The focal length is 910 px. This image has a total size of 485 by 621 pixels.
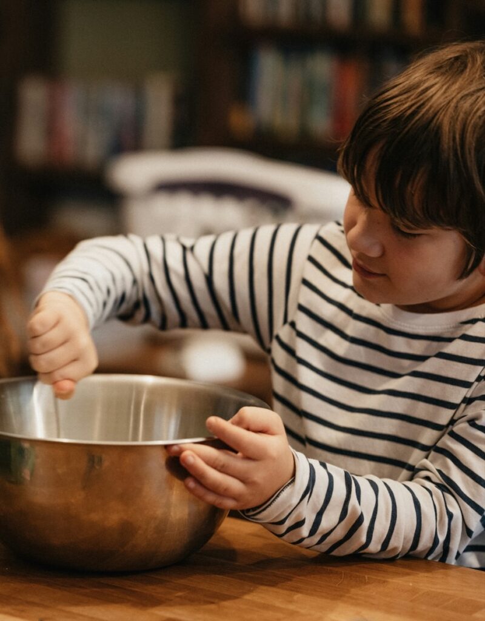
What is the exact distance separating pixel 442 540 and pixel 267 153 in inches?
85.4

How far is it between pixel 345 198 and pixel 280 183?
0.24 metres

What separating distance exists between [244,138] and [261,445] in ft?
7.34

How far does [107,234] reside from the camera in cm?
322

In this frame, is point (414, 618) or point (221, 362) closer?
point (414, 618)

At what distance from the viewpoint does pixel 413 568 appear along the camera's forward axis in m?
0.73

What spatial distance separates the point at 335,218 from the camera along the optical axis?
85.0 inches

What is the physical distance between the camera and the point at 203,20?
9.09 feet

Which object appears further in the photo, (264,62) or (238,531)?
(264,62)

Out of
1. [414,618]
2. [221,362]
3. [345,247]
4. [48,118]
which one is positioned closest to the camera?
[414,618]

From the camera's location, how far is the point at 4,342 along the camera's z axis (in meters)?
1.41

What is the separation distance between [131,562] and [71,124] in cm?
269

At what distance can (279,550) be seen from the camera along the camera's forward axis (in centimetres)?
75

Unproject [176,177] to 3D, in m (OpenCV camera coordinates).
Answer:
(-0.19, -0.37, 2.54)

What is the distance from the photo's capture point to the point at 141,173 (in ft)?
8.24

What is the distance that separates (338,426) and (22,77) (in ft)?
8.29

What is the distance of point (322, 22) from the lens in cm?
271

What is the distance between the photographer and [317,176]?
2303 mm

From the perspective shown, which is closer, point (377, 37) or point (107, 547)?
point (107, 547)

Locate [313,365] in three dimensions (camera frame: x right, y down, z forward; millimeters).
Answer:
(74, 58, 946)

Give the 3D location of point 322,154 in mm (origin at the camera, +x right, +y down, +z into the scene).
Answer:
(244, -474, 2760)

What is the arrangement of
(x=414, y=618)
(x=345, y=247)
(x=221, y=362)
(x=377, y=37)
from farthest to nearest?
(x=377, y=37) > (x=221, y=362) > (x=345, y=247) > (x=414, y=618)

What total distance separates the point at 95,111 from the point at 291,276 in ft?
7.44
